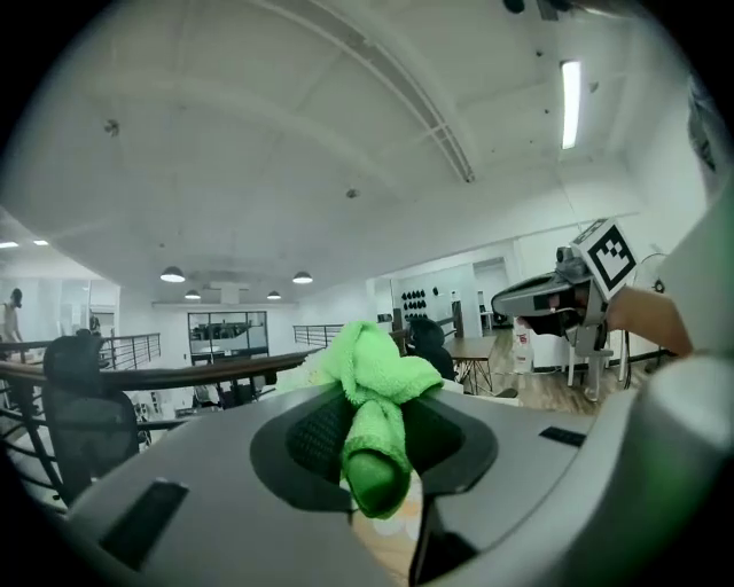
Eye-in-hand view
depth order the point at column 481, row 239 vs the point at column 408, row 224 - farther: the point at column 408, row 224
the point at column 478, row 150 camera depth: 6.5 ft
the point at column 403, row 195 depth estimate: 10.9 ft
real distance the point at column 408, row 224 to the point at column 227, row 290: 20.9 ft
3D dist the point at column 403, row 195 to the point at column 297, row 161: 7.0 ft
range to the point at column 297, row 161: 7.5 ft
